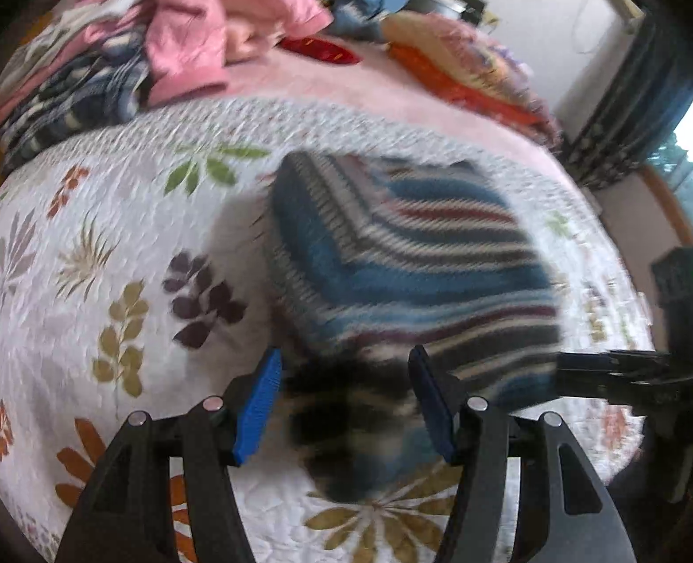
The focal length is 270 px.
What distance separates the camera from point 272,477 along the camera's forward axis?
0.488ft

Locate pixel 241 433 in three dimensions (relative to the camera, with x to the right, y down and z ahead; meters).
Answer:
(-0.029, 0.043, 0.064)

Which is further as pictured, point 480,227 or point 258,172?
point 258,172

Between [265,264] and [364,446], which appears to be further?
[265,264]

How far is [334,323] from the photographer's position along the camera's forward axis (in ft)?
0.434

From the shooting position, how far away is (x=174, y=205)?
0.769 feet

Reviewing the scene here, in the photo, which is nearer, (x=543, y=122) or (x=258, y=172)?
(x=258, y=172)

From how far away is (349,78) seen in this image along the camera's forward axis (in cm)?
52.8

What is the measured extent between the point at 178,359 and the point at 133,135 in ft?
1.152

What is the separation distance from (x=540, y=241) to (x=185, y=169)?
0.531 meters

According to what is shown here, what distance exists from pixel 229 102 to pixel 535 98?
2.787 ft

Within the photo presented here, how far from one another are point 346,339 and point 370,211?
9.3 centimetres

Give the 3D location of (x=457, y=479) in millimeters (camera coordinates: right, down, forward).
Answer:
(96, 169, 173)

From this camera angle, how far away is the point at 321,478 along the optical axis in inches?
4.29

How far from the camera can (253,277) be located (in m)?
0.218

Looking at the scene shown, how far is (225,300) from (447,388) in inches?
7.03

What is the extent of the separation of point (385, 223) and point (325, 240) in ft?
0.167

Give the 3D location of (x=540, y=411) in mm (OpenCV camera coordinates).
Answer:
(216, 142, 219)

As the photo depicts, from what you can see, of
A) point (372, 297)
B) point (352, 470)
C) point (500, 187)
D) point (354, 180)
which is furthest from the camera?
point (500, 187)

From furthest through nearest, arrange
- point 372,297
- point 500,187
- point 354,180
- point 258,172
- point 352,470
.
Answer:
point 500,187 → point 258,172 → point 354,180 → point 372,297 → point 352,470

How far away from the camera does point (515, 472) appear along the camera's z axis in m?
0.180

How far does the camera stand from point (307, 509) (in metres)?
0.142

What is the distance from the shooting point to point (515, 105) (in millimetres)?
585
